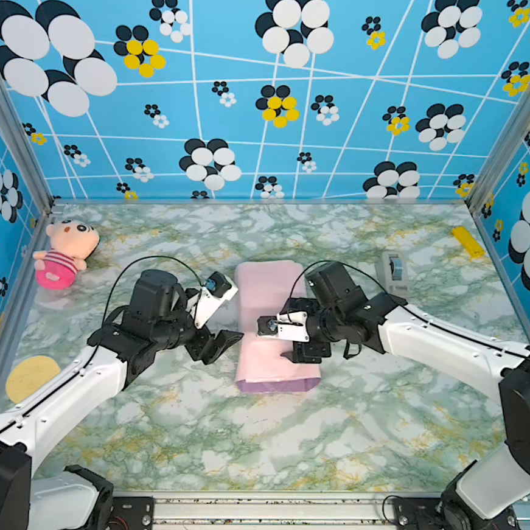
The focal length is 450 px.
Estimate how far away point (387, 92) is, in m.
1.023
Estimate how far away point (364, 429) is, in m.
0.852
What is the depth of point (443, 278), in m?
1.072
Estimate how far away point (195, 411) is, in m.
0.877
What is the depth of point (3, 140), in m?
1.062
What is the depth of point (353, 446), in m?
0.831
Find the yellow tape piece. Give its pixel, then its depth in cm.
(472, 246), 111.6 cm
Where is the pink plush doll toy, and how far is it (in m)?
(71, 243), 1.056 m
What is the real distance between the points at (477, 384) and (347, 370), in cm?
42.6
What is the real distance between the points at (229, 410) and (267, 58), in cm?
73.5
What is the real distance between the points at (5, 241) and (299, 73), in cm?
79.3
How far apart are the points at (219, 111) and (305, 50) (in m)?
0.235
